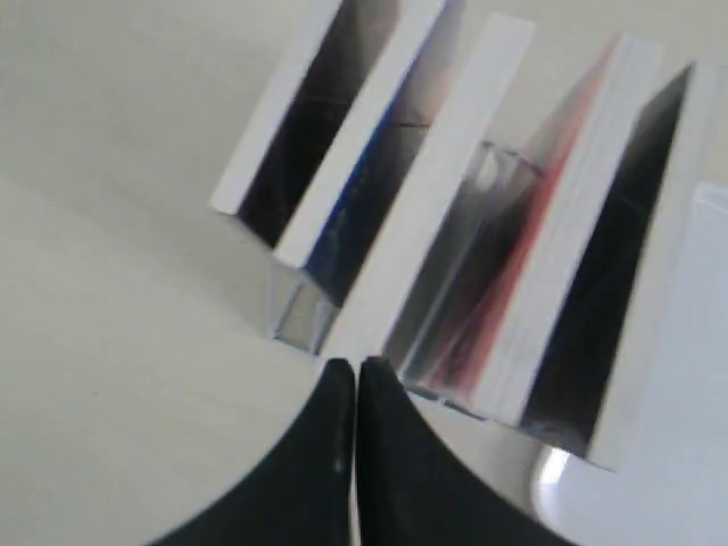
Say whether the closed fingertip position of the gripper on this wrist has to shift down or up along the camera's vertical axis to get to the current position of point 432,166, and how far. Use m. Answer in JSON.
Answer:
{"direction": "up", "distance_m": 0.062}

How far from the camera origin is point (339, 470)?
77 millimetres

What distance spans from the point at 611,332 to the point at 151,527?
1.069 ft

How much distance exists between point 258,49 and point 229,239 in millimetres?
158

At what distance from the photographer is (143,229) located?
42.0cm

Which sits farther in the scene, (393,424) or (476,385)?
(476,385)

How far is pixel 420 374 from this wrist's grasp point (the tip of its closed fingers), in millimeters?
259

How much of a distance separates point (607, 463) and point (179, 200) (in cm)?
34.5

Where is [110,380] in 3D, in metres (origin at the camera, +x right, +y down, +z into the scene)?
(-0.176, 0.091, 0.396)

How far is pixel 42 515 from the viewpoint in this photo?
37.7 cm

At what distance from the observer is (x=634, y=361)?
0.607 ft

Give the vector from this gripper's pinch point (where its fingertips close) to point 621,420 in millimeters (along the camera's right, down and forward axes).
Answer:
(83, 22, 60)

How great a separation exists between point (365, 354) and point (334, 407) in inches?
3.53

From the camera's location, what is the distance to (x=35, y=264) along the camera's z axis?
41.7 cm

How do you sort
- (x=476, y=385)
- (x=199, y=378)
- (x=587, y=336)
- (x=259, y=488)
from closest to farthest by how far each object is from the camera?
(x=259, y=488)
(x=476, y=385)
(x=587, y=336)
(x=199, y=378)

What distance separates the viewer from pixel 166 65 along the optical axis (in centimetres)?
45.2

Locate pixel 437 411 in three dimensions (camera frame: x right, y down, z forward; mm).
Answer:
(52, 111, 387)

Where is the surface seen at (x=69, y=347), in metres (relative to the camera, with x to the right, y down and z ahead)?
(-0.208, 0.069, 0.402)

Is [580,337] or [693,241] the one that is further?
[693,241]

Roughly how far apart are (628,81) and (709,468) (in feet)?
0.983

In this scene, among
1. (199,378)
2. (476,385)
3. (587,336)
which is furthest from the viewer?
(199,378)

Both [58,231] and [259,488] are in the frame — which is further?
[58,231]

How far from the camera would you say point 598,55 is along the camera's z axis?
44.2cm

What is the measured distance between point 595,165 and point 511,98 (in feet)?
0.856

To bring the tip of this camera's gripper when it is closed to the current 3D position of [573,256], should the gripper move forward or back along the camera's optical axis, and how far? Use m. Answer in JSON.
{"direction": "forward", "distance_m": 0.068}

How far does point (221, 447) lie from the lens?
0.384 m

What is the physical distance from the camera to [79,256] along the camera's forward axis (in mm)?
417
